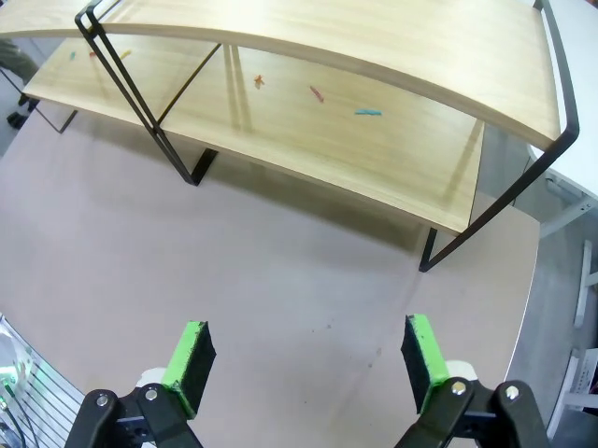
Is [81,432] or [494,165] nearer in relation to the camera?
[81,432]

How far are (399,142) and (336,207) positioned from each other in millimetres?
175

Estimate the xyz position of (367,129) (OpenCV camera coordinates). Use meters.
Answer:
(0.080, -0.120, 0.382)

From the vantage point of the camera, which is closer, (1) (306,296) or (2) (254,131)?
(2) (254,131)

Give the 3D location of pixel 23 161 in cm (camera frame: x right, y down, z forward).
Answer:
(-66.4, -16.6, 60.5)

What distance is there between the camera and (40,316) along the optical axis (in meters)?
0.486

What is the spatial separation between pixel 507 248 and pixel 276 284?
38.1 centimetres

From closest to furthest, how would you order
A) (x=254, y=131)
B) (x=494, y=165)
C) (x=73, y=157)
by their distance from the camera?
(x=254, y=131), (x=73, y=157), (x=494, y=165)

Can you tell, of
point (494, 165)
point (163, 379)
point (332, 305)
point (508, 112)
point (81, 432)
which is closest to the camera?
point (81, 432)

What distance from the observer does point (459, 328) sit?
451 mm

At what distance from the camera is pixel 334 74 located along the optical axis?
0.414 m

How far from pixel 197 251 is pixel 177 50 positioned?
12.72 inches

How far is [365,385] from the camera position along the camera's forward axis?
1.428 ft

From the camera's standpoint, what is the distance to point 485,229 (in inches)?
19.63

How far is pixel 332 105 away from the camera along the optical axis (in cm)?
39.6

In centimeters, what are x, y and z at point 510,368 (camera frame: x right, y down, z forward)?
(80.1, 52.4, 103.3)

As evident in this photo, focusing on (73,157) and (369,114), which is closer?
(369,114)

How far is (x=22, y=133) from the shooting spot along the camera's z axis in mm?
636

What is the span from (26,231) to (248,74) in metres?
0.562

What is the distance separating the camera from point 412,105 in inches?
15.43

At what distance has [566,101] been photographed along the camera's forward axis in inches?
6.66

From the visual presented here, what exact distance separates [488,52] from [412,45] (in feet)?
0.199

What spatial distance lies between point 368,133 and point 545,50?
223 millimetres
